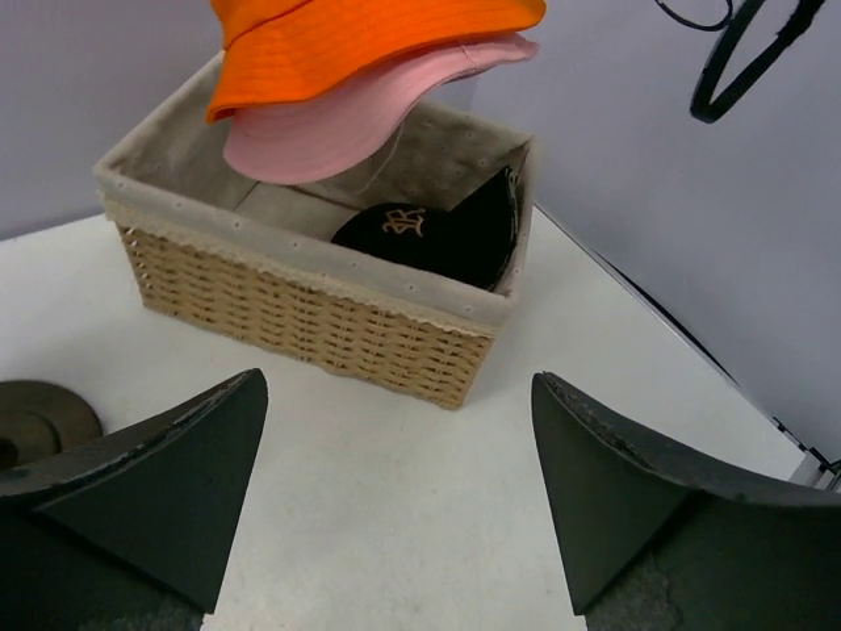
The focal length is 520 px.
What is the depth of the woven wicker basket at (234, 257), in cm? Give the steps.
Real span ~ 34.4 cm
Edge pixels: (108, 153), (517, 279)
Span in the image = sqrt((517 - 108)**2 + (279 - 153)**2) = 428 px
Distance from the camera = focal length * real span / span in the image = 520 * 34.4 / 428 = 41.8 cm
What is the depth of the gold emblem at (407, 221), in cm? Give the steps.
Real span ~ 3.3 cm
Edge pixels: (388, 220), (422, 222)
Span in the image = sqrt((422 - 388)**2 + (222 - 220)**2) = 34 px
Distance from the camera = focal length * real span / span in the image = 520 * 3.3 / 34 = 50.5 cm
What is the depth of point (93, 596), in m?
0.072
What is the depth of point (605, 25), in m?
0.651
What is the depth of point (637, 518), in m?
0.078
